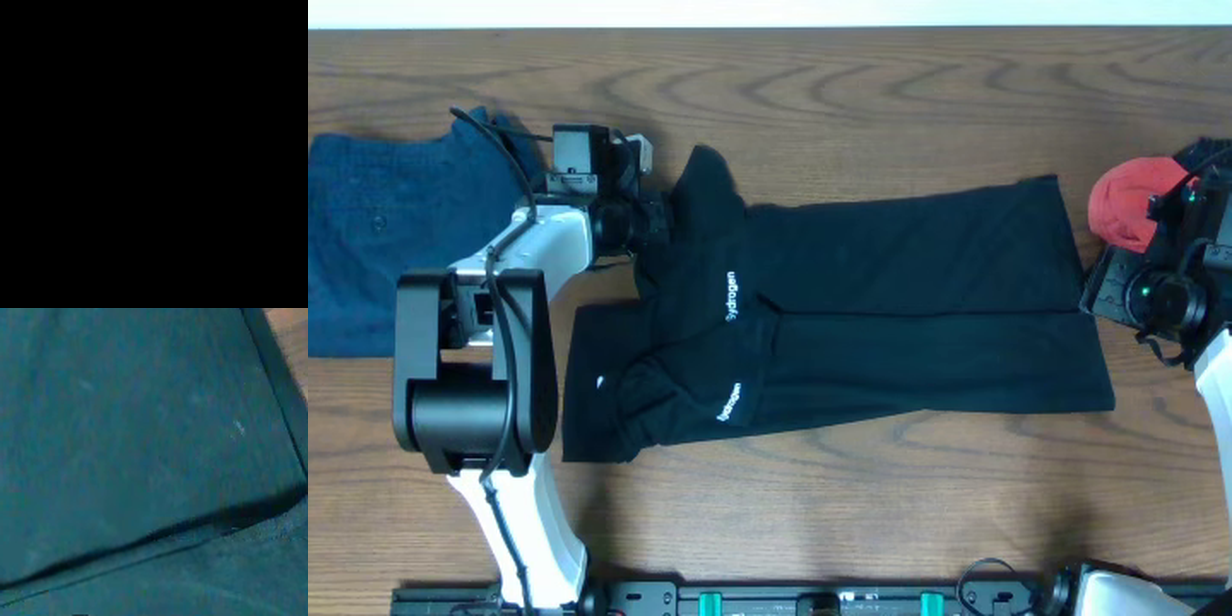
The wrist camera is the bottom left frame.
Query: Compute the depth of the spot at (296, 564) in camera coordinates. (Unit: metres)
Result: 0.217m
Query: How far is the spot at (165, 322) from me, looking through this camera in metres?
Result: 0.241m
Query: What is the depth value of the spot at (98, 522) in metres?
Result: 0.250m
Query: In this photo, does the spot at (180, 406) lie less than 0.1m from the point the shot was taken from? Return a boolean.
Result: False
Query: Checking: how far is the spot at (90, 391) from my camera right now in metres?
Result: 0.252m
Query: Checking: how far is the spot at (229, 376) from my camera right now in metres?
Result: 0.231m
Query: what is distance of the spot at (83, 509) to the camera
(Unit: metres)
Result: 0.252m
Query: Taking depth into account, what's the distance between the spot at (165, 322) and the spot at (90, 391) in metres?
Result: 0.050m
